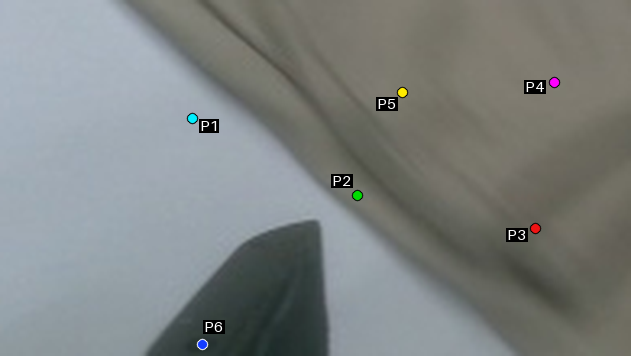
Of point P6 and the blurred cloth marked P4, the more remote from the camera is the blurred cloth marked P4.
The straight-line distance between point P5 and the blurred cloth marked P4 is 4.8 centimetres.
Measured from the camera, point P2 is 18.3 centimetres away.
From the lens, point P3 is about 17.2 centimetres away.
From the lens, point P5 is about 20.2 centimetres away.
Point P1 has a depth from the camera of 19.8 centimetres.
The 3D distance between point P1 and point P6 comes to 13.2 centimetres.
